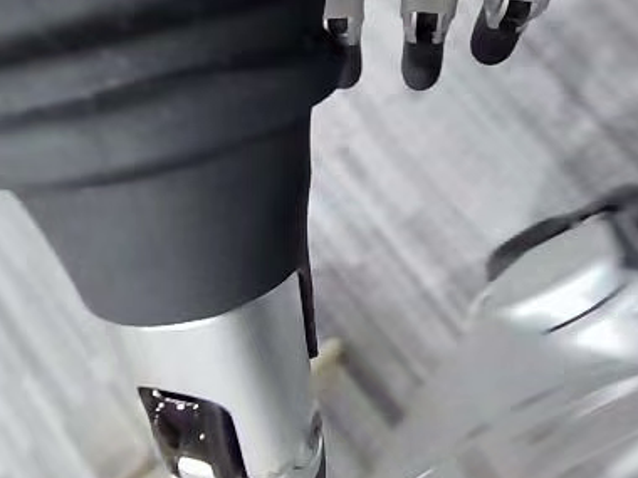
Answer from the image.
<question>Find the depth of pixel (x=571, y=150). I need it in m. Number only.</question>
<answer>0.542</answer>
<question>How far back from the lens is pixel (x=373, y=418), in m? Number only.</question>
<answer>0.681</answer>
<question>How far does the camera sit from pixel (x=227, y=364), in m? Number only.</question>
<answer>0.068</answer>
